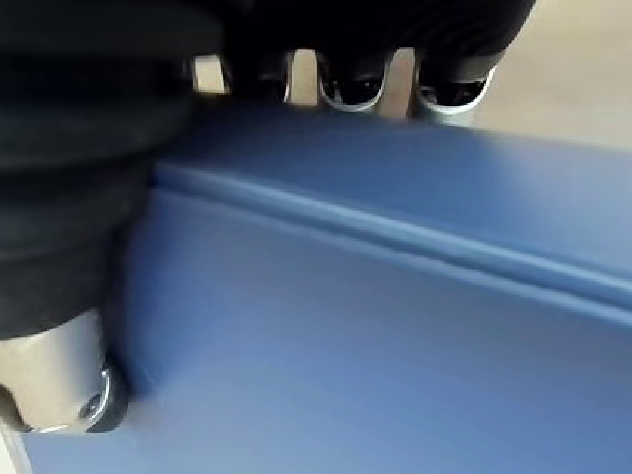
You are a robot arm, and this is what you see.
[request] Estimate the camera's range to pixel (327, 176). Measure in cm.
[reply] About 6.8 centimetres from the camera.
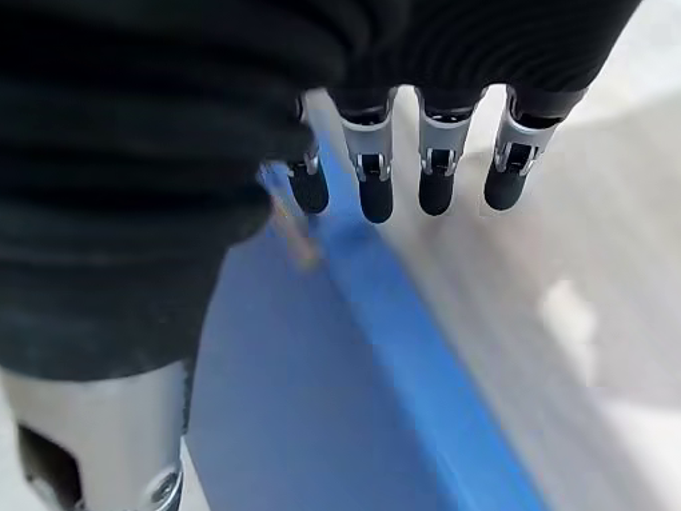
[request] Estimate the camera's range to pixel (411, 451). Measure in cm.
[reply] About 14.0 centimetres from the camera.
